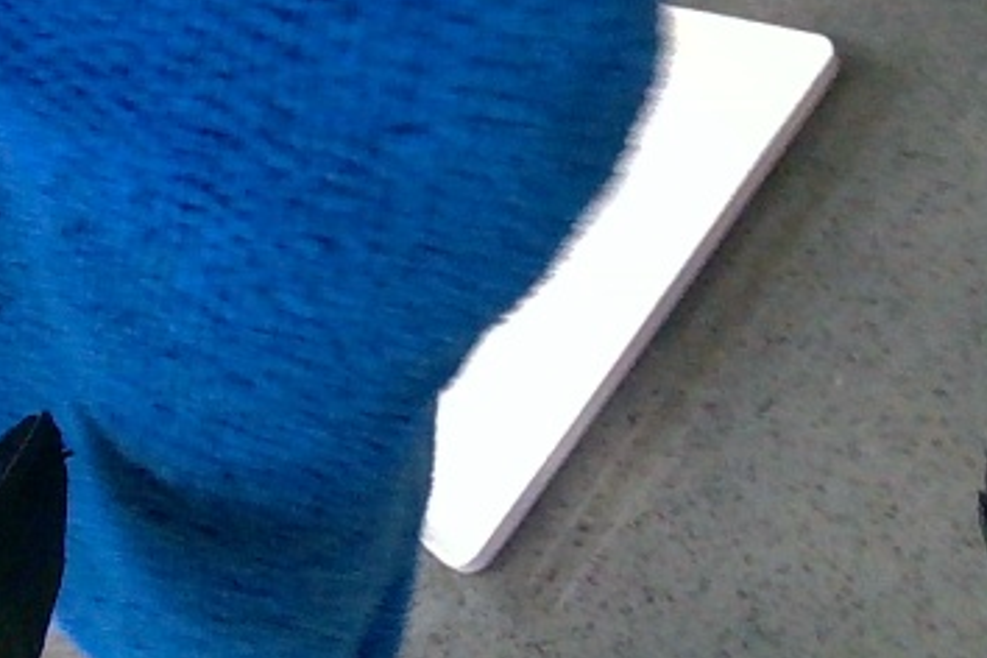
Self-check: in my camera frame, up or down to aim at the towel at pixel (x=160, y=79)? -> up
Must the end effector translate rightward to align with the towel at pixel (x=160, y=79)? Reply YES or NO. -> NO
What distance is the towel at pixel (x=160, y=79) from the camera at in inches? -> 2.9
